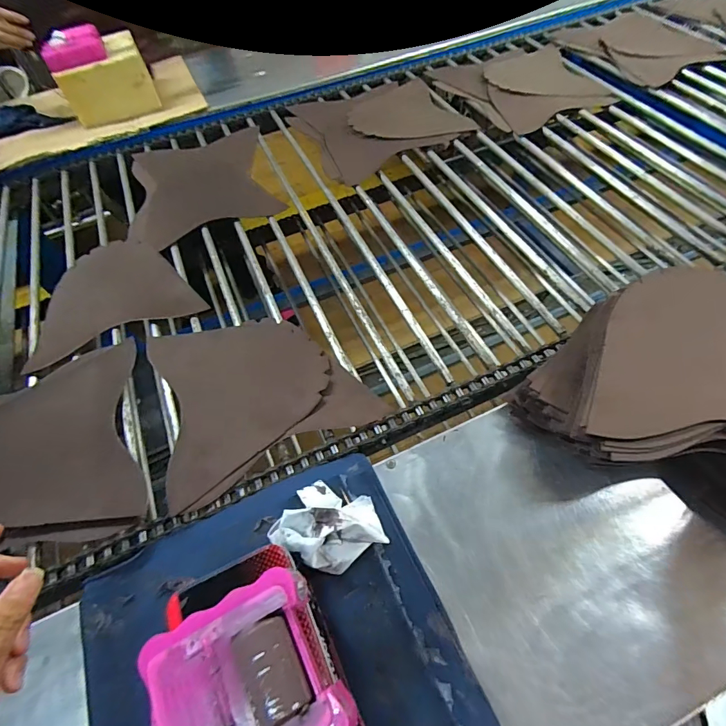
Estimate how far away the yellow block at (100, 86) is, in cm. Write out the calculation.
Edge pixels: (103, 37), (144, 116)
Real span: about 19.0 cm
Span in pixels = sqrt((144 - 103)^2 + (116 - 37)^2) = 89 px
Focal length: about 410 px
Distance = focal length * real span / span in pixels = 410 * 19.0 / 89 = 87.5 cm
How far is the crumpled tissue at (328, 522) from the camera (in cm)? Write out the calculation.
Edge pixels: (301, 488), (387, 543)
Real span: about 10.0 cm
Span in pixels = sqrt((387 - 301)^2 + (543 - 488)^2) = 102 px
Distance = focal length * real span / span in pixels = 410 * 10.0 / 102 = 40.2 cm
